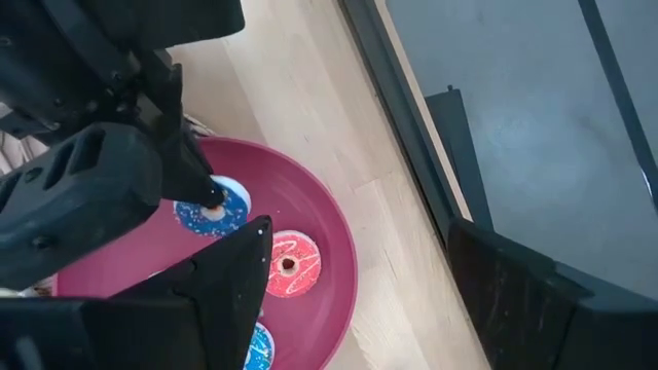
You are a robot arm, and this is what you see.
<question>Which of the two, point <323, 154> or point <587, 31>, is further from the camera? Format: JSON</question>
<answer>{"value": "point <587, 31>"}</answer>
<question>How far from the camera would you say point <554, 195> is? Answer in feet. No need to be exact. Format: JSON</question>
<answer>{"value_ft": 4}</answer>
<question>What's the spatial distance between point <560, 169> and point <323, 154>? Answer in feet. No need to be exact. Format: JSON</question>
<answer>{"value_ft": 4}</answer>
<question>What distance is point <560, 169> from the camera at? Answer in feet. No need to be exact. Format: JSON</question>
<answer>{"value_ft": 4}</answer>
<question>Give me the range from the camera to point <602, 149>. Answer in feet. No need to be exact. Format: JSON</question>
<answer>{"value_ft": 4}</answer>
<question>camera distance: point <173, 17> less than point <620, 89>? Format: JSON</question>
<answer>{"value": true}</answer>
